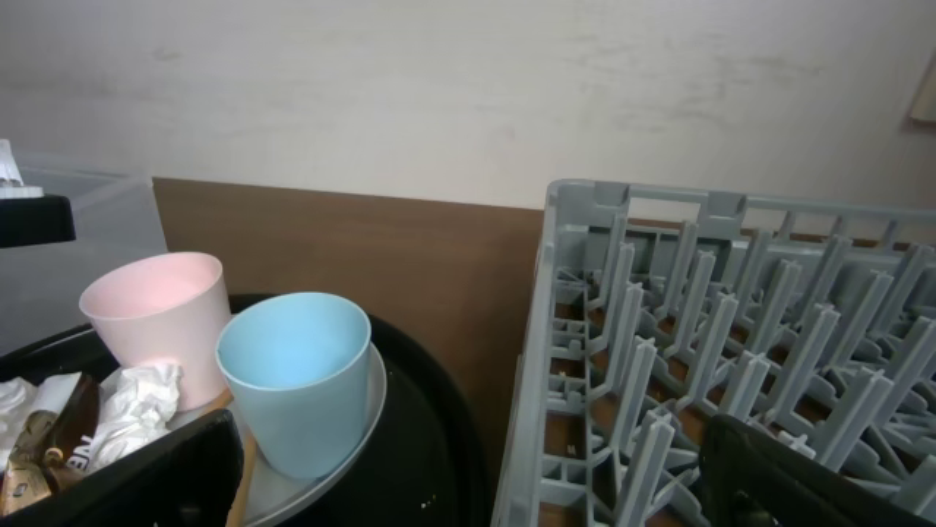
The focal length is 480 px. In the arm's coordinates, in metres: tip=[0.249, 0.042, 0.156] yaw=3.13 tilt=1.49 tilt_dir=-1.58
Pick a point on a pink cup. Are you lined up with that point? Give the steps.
Pink cup: at (141, 322)
Where the gripper would land if lowered vertically: below the picture
Offset right in the picture ≈ -0.178 m
Offset up in the picture ≈ 0.142 m
Picture right, in the arm's axes = (cos(yaw), sin(yaw)) = (cos(3.13), sin(3.13)) = (-1.000, 0.012)
Picture up, in the arm's axes = (-sin(yaw), cos(yaw)) = (-0.012, -1.000)
Move = offset right × picture right + offset up × picture up = -0.178 × (-1.000, 0.012) + 0.142 × (-0.012, -1.000) = (0.176, -0.144) m
Goal = tip + move = (0.249, 0.042) + (0.176, -0.144) = (0.425, -0.102) m
Distance to move = √(0.176² + (-0.144)²) = 0.227 m
Lined up (within 0.02 m)? 0.227 ≥ 0.02, so no
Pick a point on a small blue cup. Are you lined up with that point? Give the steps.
Small blue cup: at (294, 344)
Where the gripper would land if lowered vertically: below the picture
Offset right in the picture ≈ -0.099 m
Offset up in the picture ≈ 0.152 m
Picture right, in the arm's axes = (cos(yaw), sin(yaw)) = (cos(3.13), sin(3.13)) = (-1.000, 0.012)
Picture up, in the arm's axes = (-sin(yaw), cos(yaw)) = (-0.012, -1.000)
Move = offset right × picture right + offset up × picture up = -0.099 × (-1.000, 0.012) + 0.152 × (-0.012, -1.000) = (0.097, -0.153) m
Goal = tip + move = (0.249, 0.042) + (0.097, -0.153) = (0.346, -0.111) m
Distance to move = √(0.097² + (-0.153)²) = 0.181 m
Lined up (within 0.02 m)? 0.181 ≥ 0.02, so no
